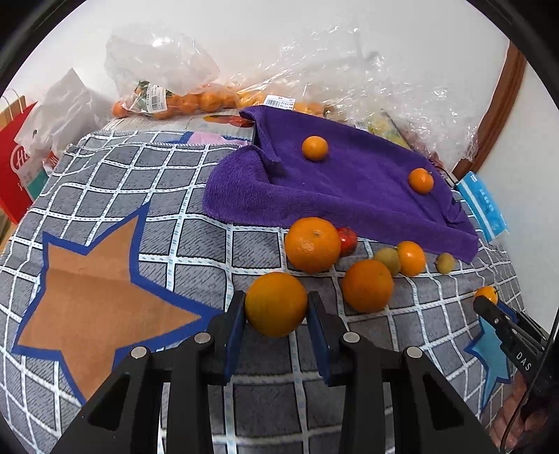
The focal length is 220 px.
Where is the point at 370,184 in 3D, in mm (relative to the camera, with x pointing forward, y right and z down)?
(259, 125, -78)

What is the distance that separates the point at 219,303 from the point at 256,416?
0.073 m

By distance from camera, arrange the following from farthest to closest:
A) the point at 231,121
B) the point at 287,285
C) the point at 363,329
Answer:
1. the point at 231,121
2. the point at 363,329
3. the point at 287,285

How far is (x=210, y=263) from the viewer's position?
14.2cm

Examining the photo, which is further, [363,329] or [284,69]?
[284,69]

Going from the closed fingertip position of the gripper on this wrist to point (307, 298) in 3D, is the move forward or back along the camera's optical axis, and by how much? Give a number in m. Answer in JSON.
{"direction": "back", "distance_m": 0.022}

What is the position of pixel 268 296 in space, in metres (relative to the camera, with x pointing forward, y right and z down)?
(0.100, -0.004, 0.026)

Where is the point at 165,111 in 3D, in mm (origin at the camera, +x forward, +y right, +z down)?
(263, -175, -208)

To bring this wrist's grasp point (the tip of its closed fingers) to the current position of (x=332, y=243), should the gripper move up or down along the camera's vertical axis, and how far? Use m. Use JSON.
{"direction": "up", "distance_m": 0.034}

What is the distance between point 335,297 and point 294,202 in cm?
7.9

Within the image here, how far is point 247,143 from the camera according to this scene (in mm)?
259

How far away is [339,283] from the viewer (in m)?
0.163

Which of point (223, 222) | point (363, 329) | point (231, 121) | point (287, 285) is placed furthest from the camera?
point (231, 121)

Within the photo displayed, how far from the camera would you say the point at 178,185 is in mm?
187

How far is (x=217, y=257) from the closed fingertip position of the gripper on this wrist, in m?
0.051

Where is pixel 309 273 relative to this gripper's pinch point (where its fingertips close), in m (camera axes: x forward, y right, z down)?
(0.031, 0.026, -0.011)

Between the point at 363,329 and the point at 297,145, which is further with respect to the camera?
the point at 297,145

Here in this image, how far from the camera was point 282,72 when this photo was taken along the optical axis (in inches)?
11.54

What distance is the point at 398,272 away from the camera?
0.180 meters

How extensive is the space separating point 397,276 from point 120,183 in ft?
0.963

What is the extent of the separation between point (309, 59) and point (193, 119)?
23.3cm

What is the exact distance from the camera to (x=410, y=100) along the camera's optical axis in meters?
0.284

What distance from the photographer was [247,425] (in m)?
0.085

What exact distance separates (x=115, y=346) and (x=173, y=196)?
0.437 ft

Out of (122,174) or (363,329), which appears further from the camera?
(122,174)

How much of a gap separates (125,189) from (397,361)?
248 mm

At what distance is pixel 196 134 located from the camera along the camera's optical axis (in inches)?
9.92
